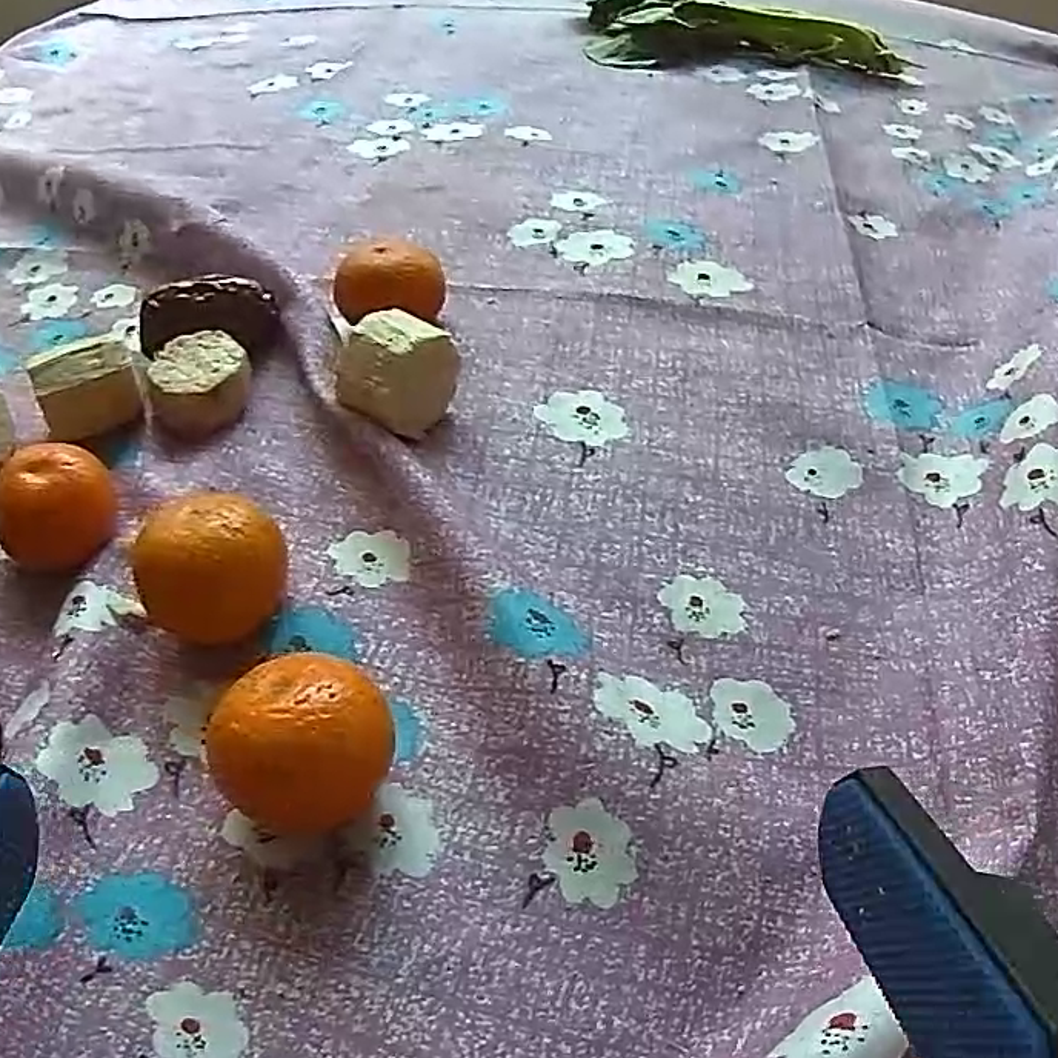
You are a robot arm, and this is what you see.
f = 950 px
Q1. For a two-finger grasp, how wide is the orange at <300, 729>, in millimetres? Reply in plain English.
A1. Somewhere near 35 millimetres.

